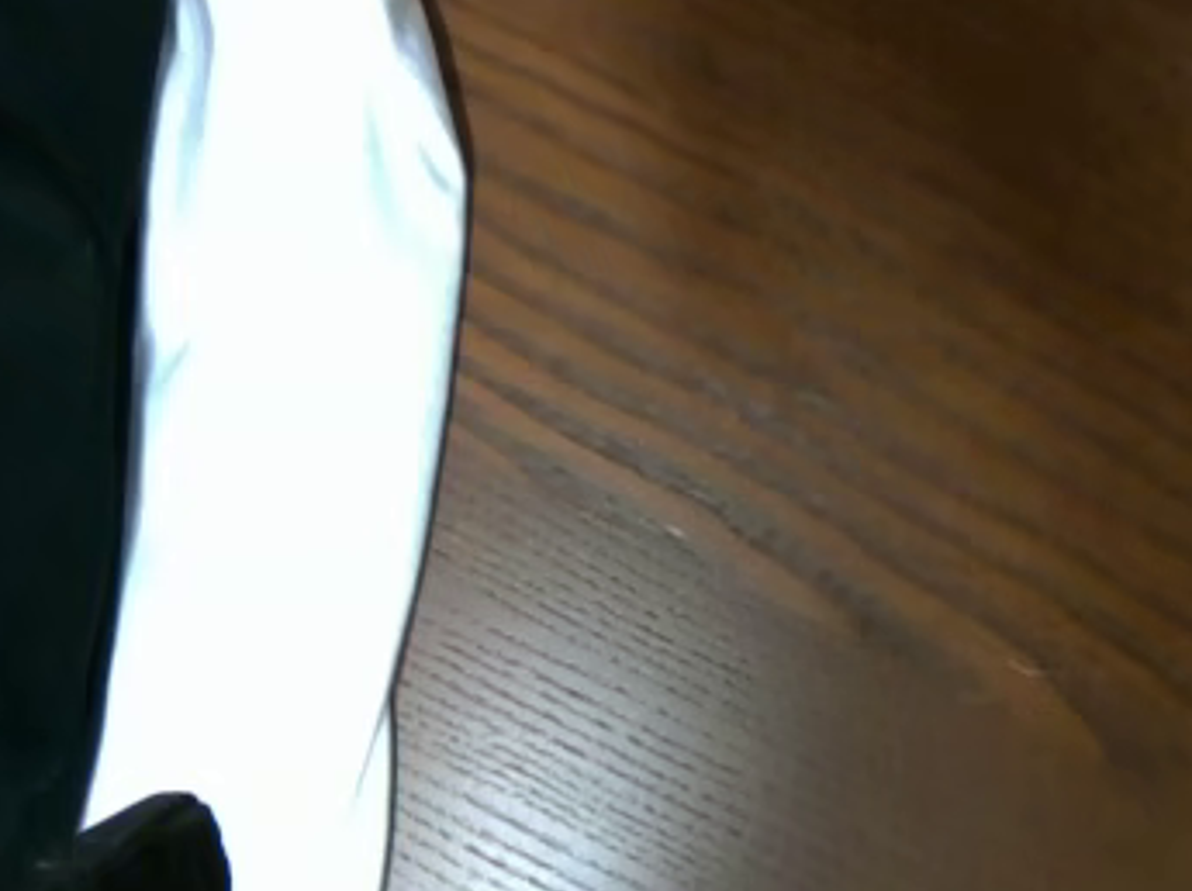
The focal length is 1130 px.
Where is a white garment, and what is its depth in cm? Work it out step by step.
Position in the image: (309, 177)
Opposite edges: (140, 436), (432, 464)
Size in pixels = sqrt((432 - 140)^2 + (464 - 436)^2) = 293 px
Real size: about 5.8 cm
Distance = focal length * real size / size in pixels = 1130 * 5.8 / 293 = 22.4 cm
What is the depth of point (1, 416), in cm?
21.7
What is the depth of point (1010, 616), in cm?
23.9
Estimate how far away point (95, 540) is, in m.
0.223
